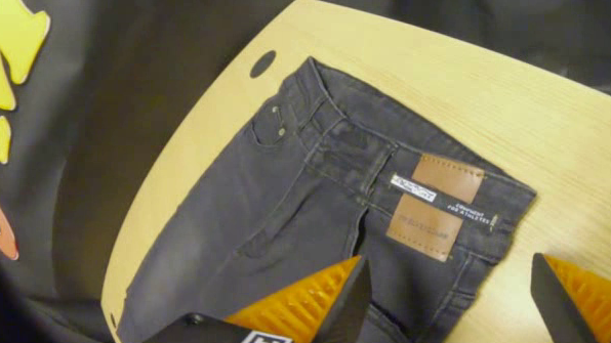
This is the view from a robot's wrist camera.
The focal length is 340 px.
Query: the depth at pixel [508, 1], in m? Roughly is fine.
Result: 0.48
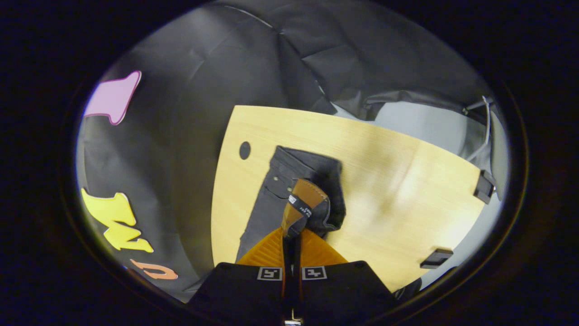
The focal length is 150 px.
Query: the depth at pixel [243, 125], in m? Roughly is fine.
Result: 0.34
